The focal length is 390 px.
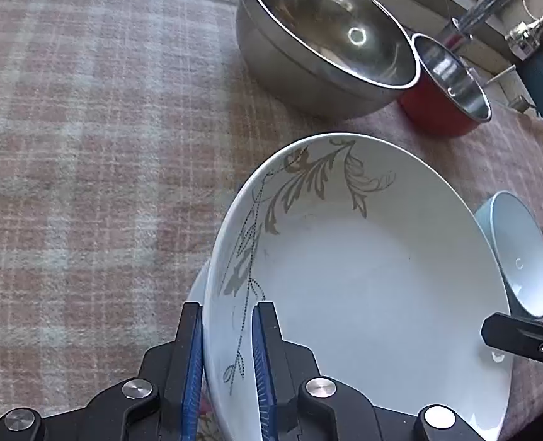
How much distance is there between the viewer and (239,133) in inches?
9.76

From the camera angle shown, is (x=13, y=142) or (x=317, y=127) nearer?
(x=13, y=142)

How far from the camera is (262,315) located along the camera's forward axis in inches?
4.37

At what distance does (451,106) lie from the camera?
0.303 metres

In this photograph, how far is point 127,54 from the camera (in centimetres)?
23.4

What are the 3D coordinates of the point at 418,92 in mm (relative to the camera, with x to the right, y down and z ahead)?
(135, -113, 318)

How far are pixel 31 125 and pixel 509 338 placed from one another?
290mm

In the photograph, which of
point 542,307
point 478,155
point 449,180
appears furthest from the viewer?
point 478,155

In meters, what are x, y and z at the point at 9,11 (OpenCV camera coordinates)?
(-0.189, -0.155, 0.204)

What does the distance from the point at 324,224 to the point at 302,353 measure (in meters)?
0.089

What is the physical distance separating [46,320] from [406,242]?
0.604 feet

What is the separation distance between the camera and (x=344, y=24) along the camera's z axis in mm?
287

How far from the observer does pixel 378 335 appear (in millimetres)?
176

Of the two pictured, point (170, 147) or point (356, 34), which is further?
point (356, 34)

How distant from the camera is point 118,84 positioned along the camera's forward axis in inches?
8.73

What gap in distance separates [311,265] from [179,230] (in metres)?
0.076

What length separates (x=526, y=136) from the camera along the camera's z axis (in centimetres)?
53.7

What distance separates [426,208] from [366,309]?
0.062 meters

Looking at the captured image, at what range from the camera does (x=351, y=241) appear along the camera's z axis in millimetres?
183

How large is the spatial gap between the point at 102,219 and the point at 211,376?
0.384ft

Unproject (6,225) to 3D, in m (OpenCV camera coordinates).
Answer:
(-0.132, 0.003, 0.161)

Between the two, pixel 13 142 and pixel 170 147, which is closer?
pixel 13 142

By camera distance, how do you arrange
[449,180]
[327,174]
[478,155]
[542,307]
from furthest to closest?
[478,155], [449,180], [542,307], [327,174]
